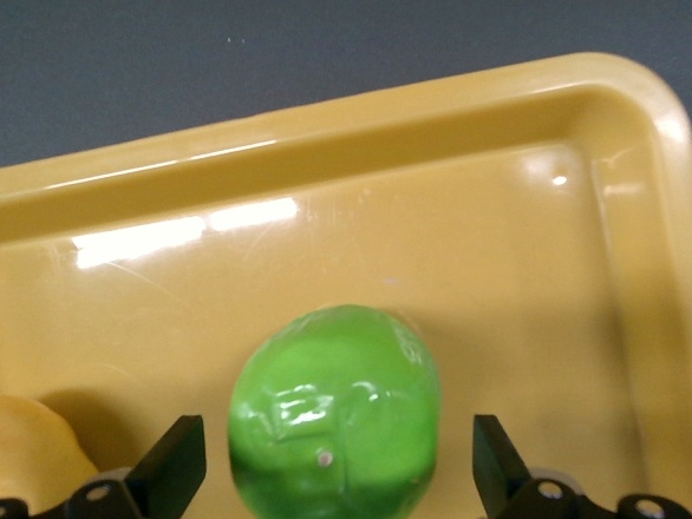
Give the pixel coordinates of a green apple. [333, 440]
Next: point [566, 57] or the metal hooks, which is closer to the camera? Not in frame.
